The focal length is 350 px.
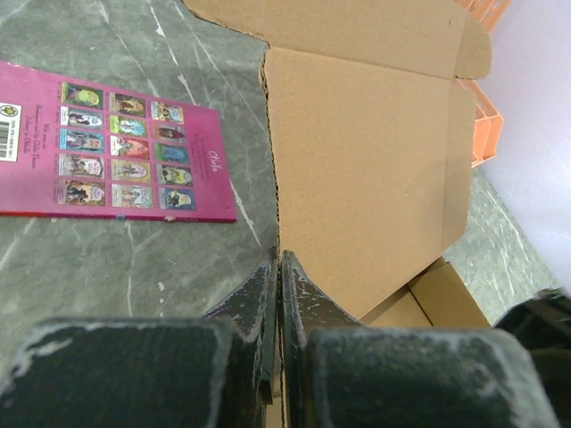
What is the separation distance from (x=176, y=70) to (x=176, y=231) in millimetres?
198

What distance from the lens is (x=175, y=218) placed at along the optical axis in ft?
0.969

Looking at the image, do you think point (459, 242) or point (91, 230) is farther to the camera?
point (459, 242)

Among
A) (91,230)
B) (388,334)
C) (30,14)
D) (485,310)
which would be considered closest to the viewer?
(388,334)

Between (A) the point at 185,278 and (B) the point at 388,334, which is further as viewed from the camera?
(A) the point at 185,278

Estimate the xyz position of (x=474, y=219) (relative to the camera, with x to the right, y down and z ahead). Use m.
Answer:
(0.325, 0.006, 0.594)

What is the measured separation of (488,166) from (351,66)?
0.687 m

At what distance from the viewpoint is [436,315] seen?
1.284ft

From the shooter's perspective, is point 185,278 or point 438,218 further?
point 438,218

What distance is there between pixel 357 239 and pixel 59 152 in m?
0.233

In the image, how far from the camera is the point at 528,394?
31 mm

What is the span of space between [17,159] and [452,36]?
0.351m

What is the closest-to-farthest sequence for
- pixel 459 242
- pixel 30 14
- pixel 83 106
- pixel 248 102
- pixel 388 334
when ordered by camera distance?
pixel 388 334
pixel 83 106
pixel 30 14
pixel 248 102
pixel 459 242

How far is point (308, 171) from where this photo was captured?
0.623ft

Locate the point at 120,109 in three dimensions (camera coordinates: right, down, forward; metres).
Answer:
(-0.148, -0.097, 0.314)

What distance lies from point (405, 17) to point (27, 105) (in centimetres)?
28.9

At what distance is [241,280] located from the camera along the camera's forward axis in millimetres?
305

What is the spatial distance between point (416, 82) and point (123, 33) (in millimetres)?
306

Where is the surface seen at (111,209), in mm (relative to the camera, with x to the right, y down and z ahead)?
(-134, -6, 269)

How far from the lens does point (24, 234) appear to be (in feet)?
0.768

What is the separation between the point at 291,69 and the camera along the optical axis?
175 millimetres

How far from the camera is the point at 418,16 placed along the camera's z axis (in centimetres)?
24.7

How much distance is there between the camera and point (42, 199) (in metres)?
0.245
